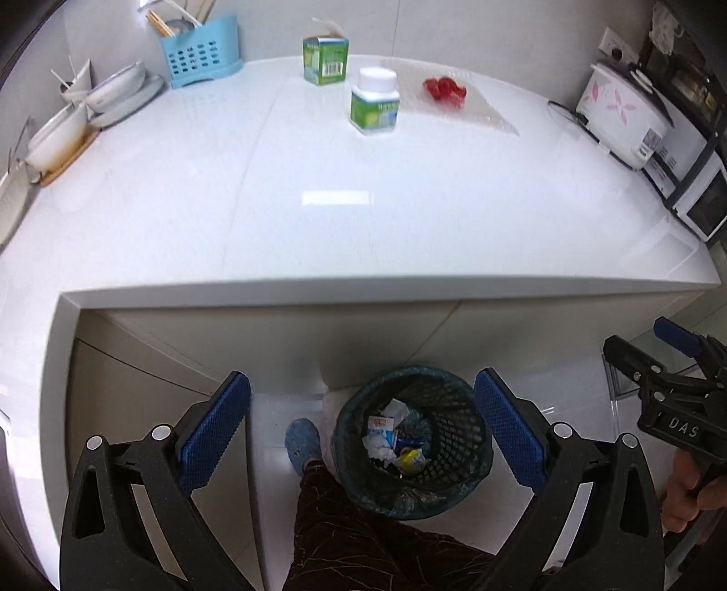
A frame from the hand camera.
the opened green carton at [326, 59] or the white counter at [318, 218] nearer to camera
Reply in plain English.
Between the opened green carton at [326, 59] and the white counter at [318, 218], the one closer to the camera is the white counter.
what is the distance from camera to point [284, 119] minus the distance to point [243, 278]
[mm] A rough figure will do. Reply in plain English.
Point [284, 119] is farther from the camera than point [243, 278] by 94 mm.
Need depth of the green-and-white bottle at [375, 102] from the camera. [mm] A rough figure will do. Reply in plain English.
Seen from the camera, the green-and-white bottle at [375, 102] lies at a depth of 222 mm.
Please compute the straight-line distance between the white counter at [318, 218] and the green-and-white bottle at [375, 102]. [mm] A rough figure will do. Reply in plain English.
The segment joining the white counter at [318, 218] and the green-and-white bottle at [375, 102] has a length of 140 mm.
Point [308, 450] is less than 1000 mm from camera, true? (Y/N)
Y
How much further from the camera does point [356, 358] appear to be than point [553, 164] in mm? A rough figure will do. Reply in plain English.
The extra depth of point [356, 358] over point [553, 164] is 166 mm.
